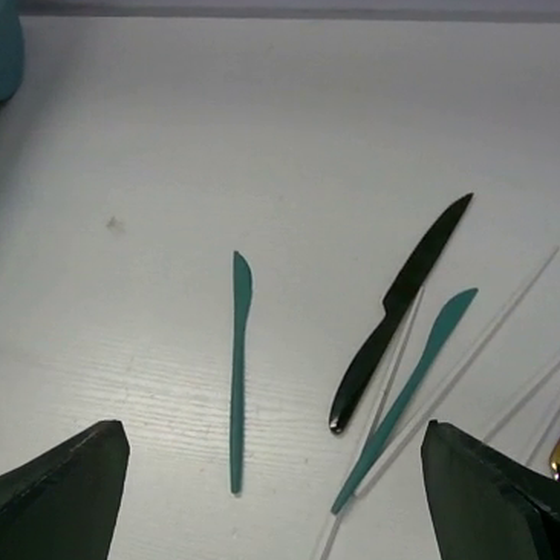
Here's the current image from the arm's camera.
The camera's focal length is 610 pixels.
[request] So that the arms' paths don't cross, which object should the right-hand arm in the image handle, the black knife located at <398, 311> or the teal knife located at <237, 369>?
[reply] the black knife
[request] If I tell you to grab whichever is farther right in the image, which do you take, the black knife located at <398, 311> or the teal knife located at <237, 369>?
[reply] the black knife
